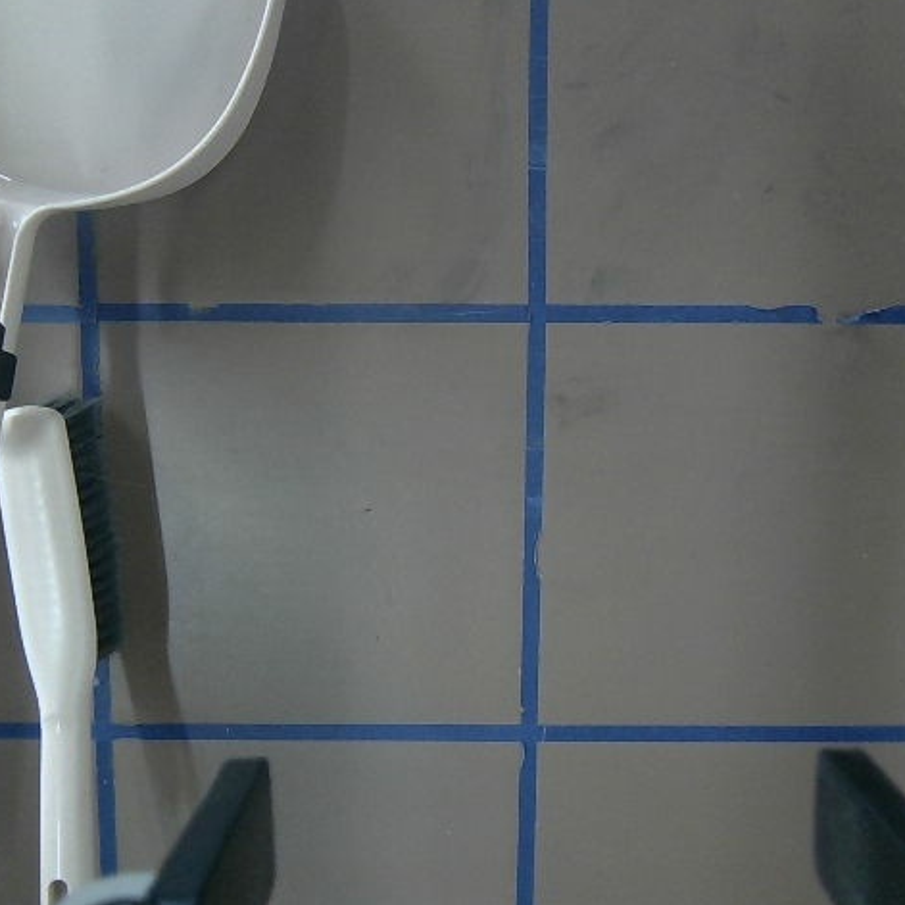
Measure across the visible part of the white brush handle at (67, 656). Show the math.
True span ≈ 3.3 cm
Opposite edges: (27, 660), (94, 654)
Apparent span = √((94 - 27)² + (660 - 654)²) = 67 px
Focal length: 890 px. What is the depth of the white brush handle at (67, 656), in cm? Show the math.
Distance = focal length × true span / apparent span = 890 × 3.3 / 67 = 43.8 cm
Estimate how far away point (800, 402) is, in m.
0.488
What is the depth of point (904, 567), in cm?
49.8
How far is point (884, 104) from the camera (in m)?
0.470
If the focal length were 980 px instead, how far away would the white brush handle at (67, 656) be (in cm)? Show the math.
Distance = focal length × true span / apparent span = 980 × 3.3 / 67 = 48.3 cm
